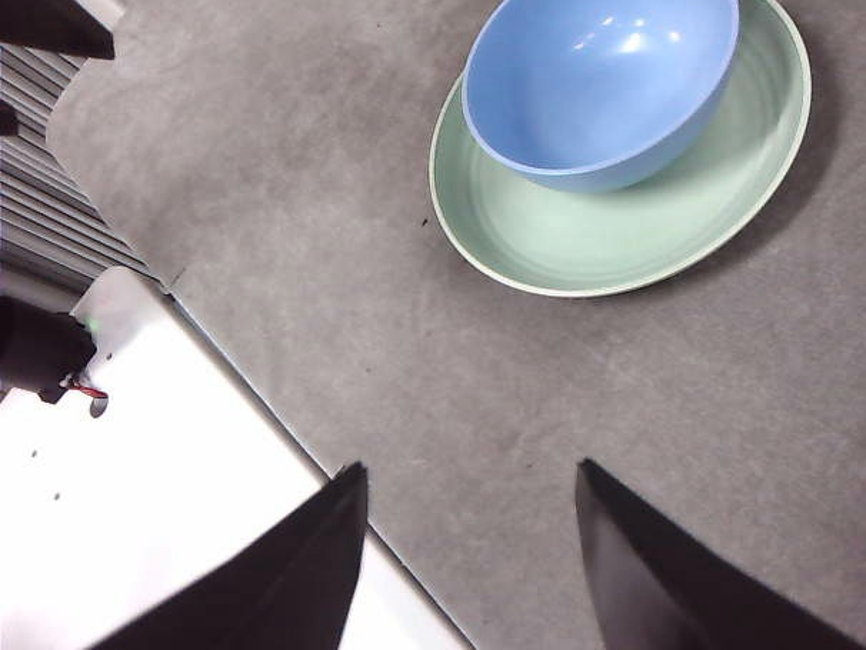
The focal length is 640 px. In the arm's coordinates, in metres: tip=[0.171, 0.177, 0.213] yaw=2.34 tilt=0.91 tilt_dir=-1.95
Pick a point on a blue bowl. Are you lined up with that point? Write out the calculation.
Blue bowl: pixel (592, 83)
Going straight down, the gripper lands at: (676, 564)
Gap right in the image ≈ -0.011 m
Gap up in the image ≈ 0.259 m
Image right, in the arm's axes = (cos(yaw), sin(yaw)) = (cos(2.34), sin(2.34)) = (-0.696, 0.718)
Image up, in the arm's axes = (-sin(yaw), cos(yaw)) = (-0.718, -0.696)
Move = gap right × image right + gap up × image up = -0.011 × (-0.696, 0.718) + 0.259 × (-0.718, -0.696) = (-0.178, -0.188) m
Target = tip + move = (0.171, 0.177) + (-0.178, -0.188) = (-0.007, -0.011) m
Length of the move = √((-0.178)² + (-0.188)²) = 0.259 m
Lined up (within 0.02 m)? 0.259 ≥ 0.02, so no
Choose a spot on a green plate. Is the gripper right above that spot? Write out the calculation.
Green plate: pixel (535, 237)
Going straight down, the gripper lands at: (676, 564)
Gap right in the image ≈ -0.054 m
Gap up in the image ≈ 0.173 m
Image right, in the arm's axes = (cos(yaw), sin(yaw)) = (cos(2.34), sin(2.34)) = (-0.696, 0.718)
Image up, in the arm's axes = (-sin(yaw), cos(yaw)) = (-0.718, -0.696)
Move = gap right × image right + gap up × image up = -0.054 × (-0.696, 0.718) + 0.173 × (-0.718, -0.696) = (-0.087, -0.159) m
Target = tip + move = (0.171, 0.177) + (-0.087, -0.159) = (0.084, 0.018) m
Length of the move = √((-0.087)² + (-0.159)²) = 0.181 m
Lined up (within 0.02 m)? 0.181 ≥ 0.02, so no
